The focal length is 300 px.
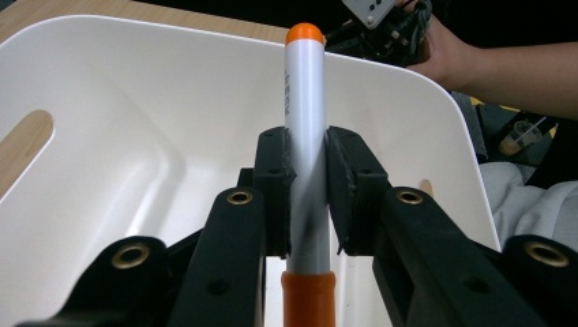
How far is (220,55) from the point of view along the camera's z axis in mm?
191

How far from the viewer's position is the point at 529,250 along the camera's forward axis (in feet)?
0.199

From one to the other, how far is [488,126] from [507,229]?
105.7 centimetres

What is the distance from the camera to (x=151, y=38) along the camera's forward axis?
0.186 meters

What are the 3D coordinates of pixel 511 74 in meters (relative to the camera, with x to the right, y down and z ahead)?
(0.251, -0.101, 0.331)

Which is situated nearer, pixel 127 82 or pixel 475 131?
pixel 127 82

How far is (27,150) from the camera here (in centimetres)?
28.8

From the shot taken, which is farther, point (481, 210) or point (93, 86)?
point (93, 86)

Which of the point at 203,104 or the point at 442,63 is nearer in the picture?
the point at 203,104

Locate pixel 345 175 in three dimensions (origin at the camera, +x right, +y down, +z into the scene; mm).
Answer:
(16, 3, 84)

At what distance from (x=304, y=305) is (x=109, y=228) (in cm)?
21.3

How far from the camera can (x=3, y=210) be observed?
17.3cm

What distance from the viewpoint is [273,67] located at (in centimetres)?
19.2

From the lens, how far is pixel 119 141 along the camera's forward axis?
249 mm

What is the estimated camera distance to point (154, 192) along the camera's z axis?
0.894ft

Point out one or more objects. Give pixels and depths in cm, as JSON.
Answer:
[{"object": "white bin", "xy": [123, 102], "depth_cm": 23.2}, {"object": "orange-capped marker", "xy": [304, 102], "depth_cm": 10.3}]

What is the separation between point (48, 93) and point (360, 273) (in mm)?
258

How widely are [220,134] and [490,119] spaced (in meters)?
1.303
